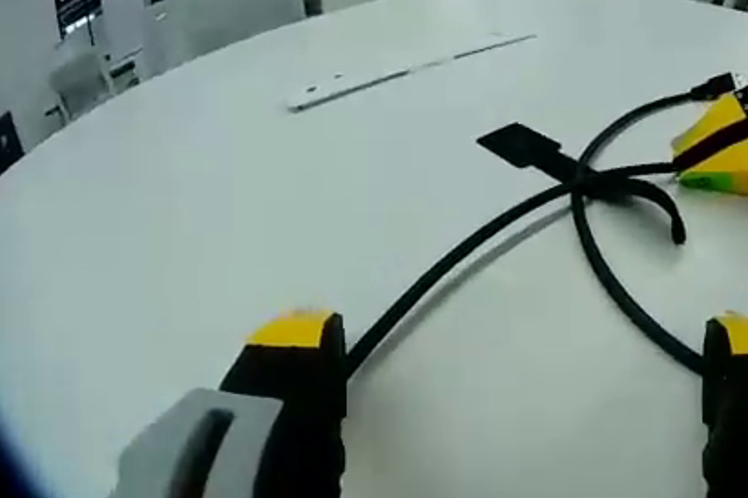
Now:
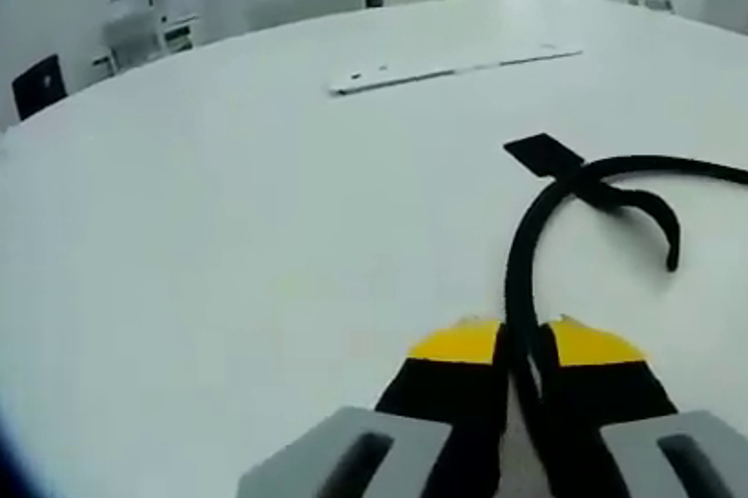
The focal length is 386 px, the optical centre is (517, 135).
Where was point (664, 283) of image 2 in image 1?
[675, 255]
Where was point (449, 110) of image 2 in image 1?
[413, 111]
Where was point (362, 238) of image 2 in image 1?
[352, 260]
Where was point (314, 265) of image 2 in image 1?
[309, 298]
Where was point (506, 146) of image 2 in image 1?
[479, 141]
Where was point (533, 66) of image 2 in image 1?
[489, 55]
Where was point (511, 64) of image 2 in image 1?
[466, 56]
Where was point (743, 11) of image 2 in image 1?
out of view
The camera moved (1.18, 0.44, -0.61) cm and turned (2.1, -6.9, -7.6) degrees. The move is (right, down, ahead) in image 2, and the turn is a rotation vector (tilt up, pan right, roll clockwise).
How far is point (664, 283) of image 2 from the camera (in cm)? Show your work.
Same point in image 1: (675, 255)
Lens distortion: too large to triangulate
Depth ≈ 14.7 cm
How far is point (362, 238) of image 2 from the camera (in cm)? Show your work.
Same point in image 1: (352, 260)
Lens distortion: too large to triangulate
Depth ≈ 17.1 cm
